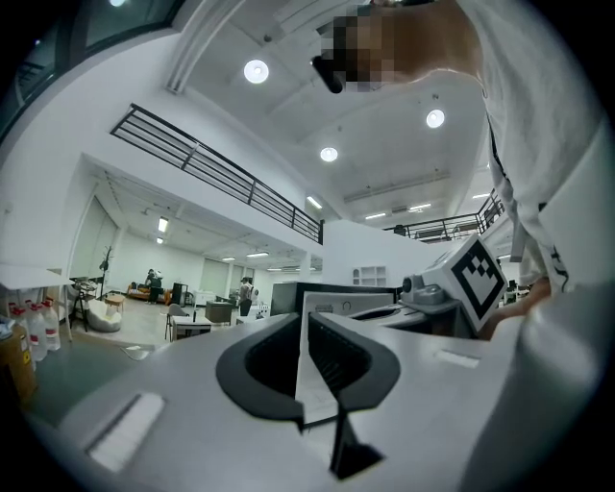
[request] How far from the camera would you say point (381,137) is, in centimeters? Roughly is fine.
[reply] Approximately 391 centimeters.
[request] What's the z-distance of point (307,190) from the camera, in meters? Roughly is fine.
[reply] Looks like 5.54 meters.
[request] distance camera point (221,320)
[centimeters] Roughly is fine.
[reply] Somewhere near 414 centimeters.
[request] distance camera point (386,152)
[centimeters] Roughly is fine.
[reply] It's roughly 439 centimeters from the lens.
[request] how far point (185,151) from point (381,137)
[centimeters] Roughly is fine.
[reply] About 553 centimeters, straight-line.
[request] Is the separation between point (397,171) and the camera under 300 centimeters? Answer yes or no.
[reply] No
